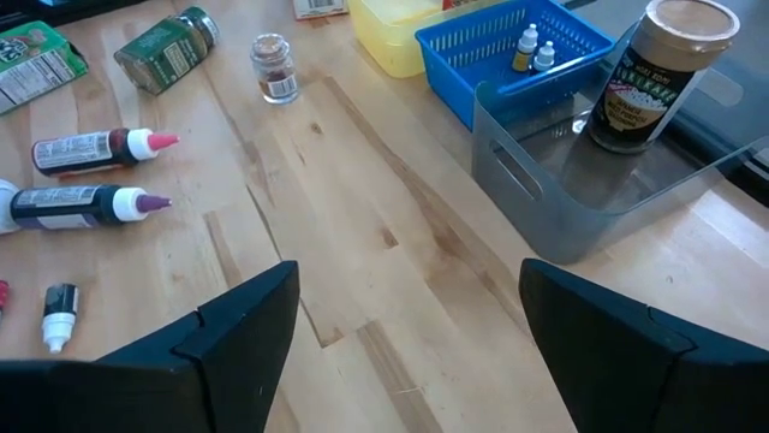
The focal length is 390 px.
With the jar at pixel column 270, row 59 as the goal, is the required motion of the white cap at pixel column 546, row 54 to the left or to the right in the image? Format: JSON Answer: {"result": "left"}
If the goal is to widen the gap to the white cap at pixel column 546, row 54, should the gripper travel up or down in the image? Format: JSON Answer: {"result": "down"}
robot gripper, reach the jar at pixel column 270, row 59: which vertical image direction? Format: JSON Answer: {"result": "up"}
